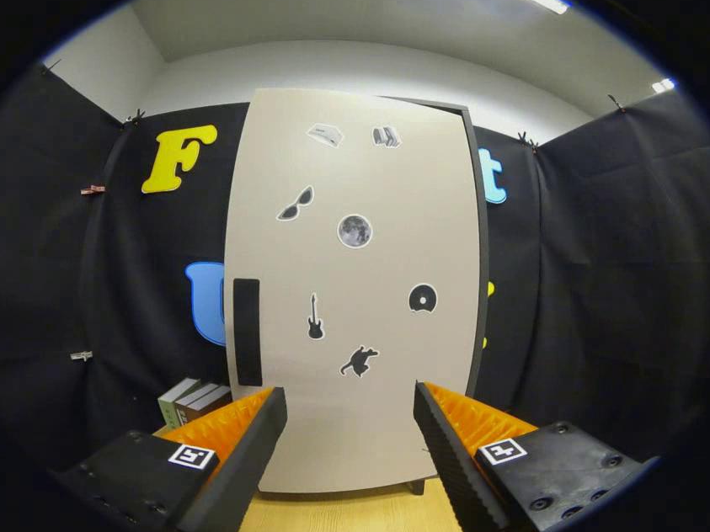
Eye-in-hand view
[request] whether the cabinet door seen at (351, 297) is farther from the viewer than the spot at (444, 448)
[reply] yes
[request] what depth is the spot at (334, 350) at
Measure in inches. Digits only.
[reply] 12.8
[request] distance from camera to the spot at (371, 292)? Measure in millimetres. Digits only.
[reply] 338
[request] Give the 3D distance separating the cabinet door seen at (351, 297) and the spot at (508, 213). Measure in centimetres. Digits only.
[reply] 105.4
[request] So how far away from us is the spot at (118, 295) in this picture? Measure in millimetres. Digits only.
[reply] 748
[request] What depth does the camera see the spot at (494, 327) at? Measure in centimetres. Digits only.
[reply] 102.6
